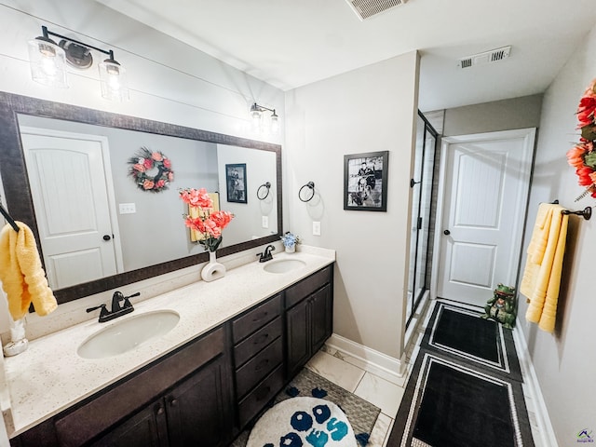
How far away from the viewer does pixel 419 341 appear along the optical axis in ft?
8.10

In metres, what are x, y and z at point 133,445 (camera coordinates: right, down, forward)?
(-0.67, 0.91, 0.99)

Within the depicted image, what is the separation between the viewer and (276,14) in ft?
4.39

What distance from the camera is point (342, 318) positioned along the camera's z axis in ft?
7.59

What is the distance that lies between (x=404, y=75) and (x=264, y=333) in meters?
2.03

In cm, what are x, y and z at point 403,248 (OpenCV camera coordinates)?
(82, 19, 187)

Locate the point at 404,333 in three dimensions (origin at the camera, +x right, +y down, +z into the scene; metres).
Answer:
(0.92, 0.95, 2.08)

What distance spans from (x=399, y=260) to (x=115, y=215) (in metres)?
1.93

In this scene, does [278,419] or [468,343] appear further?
[468,343]

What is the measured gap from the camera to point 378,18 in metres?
1.35

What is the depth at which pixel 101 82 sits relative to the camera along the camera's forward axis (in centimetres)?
126

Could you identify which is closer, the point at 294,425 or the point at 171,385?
the point at 171,385

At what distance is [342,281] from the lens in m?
2.25

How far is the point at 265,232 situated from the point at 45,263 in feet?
4.81

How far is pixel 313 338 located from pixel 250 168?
5.16 ft

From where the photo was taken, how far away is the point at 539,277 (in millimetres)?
1558

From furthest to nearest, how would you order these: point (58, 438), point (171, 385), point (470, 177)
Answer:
point (470, 177), point (171, 385), point (58, 438)

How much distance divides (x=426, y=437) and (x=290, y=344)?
1019 mm

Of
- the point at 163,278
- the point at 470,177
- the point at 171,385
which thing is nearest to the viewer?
the point at 171,385

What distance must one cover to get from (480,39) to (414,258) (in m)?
1.94

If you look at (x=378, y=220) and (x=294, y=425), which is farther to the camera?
(x=378, y=220)

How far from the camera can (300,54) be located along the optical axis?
173 centimetres

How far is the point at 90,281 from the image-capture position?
1277mm
